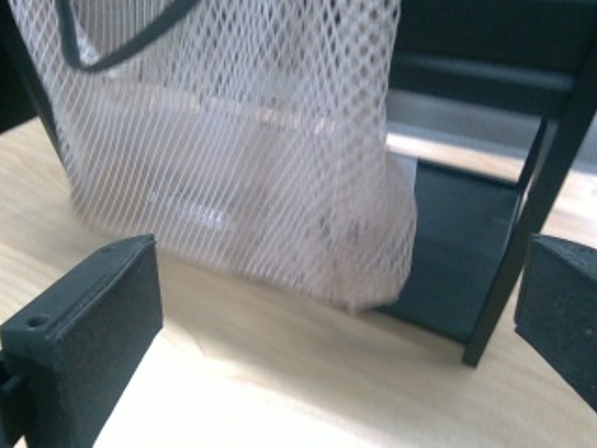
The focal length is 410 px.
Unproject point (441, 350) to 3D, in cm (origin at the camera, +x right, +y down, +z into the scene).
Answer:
(9.4, 8.3, 26.7)

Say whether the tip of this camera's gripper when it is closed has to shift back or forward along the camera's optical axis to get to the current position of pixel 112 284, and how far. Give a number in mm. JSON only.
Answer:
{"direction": "back", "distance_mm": 39}

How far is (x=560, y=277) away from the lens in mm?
80

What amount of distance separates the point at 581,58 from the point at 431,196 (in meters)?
0.245

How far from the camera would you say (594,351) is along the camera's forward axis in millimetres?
73

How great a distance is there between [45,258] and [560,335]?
1.272 feet

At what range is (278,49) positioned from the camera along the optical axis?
0.592ft

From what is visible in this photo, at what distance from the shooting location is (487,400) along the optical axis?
0.786ft

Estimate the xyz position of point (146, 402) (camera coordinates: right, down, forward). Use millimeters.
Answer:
(-95, 111, 252)

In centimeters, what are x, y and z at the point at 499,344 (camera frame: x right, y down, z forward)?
(13.3, 8.0, 26.7)

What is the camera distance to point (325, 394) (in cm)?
24.9

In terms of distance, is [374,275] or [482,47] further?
[374,275]

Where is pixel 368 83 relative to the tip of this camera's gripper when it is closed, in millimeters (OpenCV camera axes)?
(19, -65, 56)

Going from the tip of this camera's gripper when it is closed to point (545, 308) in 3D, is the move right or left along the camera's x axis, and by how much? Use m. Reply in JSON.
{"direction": "right", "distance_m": 0.042}

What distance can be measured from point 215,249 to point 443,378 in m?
0.165

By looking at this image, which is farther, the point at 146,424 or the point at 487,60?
the point at 146,424

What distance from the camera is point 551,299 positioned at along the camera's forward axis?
0.082 meters

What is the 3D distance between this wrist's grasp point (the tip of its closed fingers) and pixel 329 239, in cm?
11.2

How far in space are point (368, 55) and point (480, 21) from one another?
1.71 inches

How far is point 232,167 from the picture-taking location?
22.8 cm

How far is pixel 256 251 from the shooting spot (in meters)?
0.252

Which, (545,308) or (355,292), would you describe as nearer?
(545,308)

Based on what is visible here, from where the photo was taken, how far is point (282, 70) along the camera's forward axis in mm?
185

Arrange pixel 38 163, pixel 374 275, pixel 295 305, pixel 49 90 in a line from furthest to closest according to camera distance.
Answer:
pixel 38 163
pixel 295 305
pixel 49 90
pixel 374 275

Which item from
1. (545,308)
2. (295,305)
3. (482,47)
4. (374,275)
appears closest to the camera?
(545,308)

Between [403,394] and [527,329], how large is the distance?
0.174 metres

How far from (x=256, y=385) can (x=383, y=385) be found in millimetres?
79
